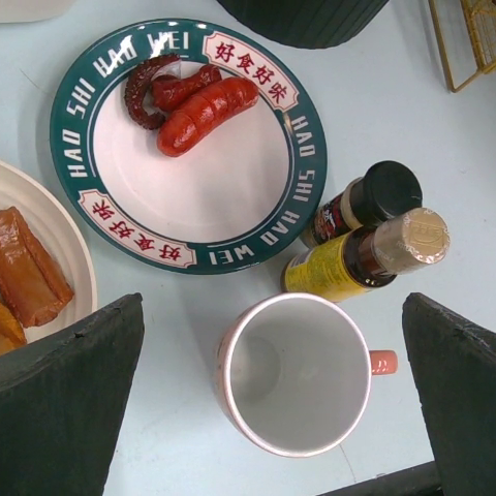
Hooking the black-capped bottle at (384, 193) and towing it leftward across the picture would take it which way, away from the centre or toward the centre? toward the centre
To widen the gap between the mug and the black-capped bottle at (384, 193), which way in the picture should the mug be slid, right or left? left
